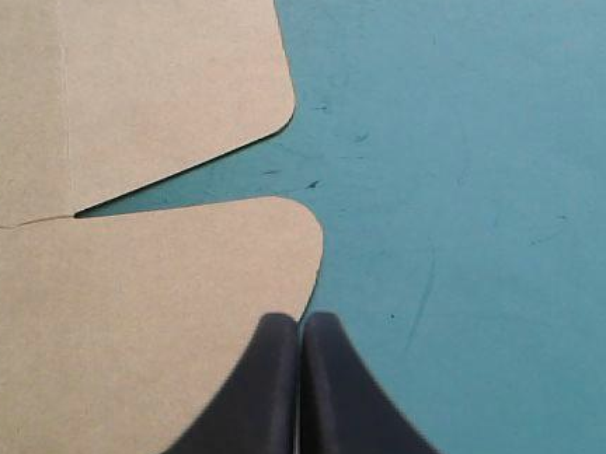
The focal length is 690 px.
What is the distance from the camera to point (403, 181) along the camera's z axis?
11.38 inches

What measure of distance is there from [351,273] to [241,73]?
4.26 inches

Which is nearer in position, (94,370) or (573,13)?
(94,370)

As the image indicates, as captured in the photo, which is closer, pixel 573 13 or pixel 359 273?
pixel 359 273

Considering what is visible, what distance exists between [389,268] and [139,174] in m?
0.107

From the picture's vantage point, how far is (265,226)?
0.897ft

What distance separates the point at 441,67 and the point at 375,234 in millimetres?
97

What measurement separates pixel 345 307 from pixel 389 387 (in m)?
0.032

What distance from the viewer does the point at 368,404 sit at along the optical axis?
3.55 inches

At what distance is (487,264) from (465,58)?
10.9 cm

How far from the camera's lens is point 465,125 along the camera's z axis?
306 millimetres

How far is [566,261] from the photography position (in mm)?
276

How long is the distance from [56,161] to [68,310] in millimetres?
65

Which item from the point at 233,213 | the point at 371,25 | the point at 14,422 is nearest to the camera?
the point at 14,422

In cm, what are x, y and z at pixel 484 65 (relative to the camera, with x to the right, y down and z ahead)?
(8.6, -7.7, 32.5)

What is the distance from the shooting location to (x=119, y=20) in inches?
12.57

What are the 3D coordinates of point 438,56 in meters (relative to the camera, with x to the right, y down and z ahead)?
(0.064, -0.081, 0.325)

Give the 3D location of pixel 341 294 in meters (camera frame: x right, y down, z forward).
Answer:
(0.014, 0.025, 0.262)

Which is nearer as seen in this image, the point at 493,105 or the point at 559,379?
the point at 559,379

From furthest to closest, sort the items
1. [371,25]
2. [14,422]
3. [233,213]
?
[371,25], [233,213], [14,422]

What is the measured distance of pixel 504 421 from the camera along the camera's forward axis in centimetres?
24.4

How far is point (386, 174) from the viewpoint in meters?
0.290

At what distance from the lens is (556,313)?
0.870 ft
